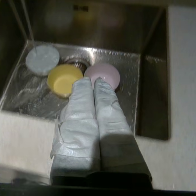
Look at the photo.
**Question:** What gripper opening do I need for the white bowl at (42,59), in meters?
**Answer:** 0.116 m, roughly.

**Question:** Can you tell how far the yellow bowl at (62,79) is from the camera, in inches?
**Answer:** About 23.4 in from the camera.

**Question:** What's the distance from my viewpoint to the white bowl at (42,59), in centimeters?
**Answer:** It's roughly 61.1 cm from the lens.

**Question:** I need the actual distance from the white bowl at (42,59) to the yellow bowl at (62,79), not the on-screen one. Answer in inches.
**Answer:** ~3.9 in

